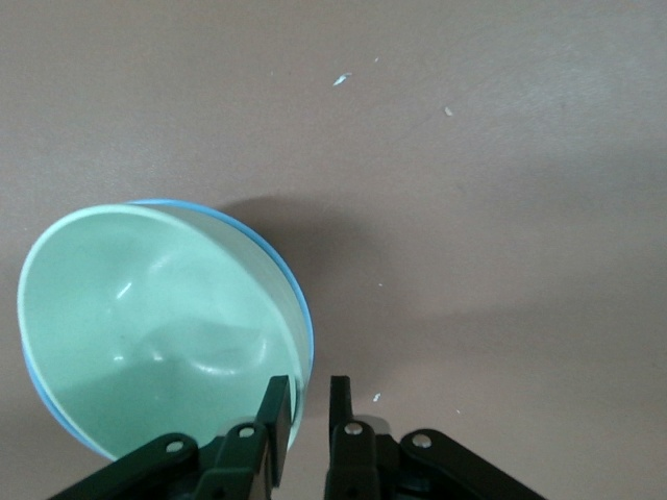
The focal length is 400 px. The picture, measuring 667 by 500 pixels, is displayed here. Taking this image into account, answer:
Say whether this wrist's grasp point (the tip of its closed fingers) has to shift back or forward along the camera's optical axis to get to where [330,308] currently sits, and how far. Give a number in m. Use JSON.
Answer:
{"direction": "forward", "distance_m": 0.068}

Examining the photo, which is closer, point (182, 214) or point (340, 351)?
point (182, 214)

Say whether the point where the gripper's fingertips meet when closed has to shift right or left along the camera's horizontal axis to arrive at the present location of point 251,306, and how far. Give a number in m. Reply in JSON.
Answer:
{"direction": "left", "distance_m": 0.033}

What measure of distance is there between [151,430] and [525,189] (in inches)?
8.62

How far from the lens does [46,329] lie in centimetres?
16.9

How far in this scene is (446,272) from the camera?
22.2cm

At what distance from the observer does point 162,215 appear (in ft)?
0.495

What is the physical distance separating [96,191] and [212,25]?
11.3cm

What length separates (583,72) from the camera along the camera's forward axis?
198 millimetres

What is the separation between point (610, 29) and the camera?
0.194 m

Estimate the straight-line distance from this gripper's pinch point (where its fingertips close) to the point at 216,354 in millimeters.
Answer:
74

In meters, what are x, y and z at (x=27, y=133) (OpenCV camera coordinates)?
(-0.176, -0.067, 0.228)

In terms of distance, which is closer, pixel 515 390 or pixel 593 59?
pixel 593 59

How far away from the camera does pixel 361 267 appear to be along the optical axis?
0.226m

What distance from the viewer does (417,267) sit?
223mm

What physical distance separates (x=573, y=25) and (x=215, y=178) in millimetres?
198

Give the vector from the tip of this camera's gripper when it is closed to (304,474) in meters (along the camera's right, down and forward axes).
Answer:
(-0.009, 0.081, 0.089)

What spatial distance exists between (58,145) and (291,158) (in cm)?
13.5

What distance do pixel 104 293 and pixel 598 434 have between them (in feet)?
0.914

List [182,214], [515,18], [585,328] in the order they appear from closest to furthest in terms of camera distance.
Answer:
[182,214] → [515,18] → [585,328]

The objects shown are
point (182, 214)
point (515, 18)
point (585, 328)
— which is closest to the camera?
point (182, 214)

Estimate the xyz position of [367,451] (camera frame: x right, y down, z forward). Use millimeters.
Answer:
(8, 53, 106)

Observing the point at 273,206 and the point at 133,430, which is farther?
the point at 273,206

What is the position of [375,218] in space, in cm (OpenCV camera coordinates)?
(2.2, -1.8, 22.0)

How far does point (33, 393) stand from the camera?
25.8 centimetres

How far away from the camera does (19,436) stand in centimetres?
26.5

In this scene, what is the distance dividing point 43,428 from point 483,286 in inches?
11.51
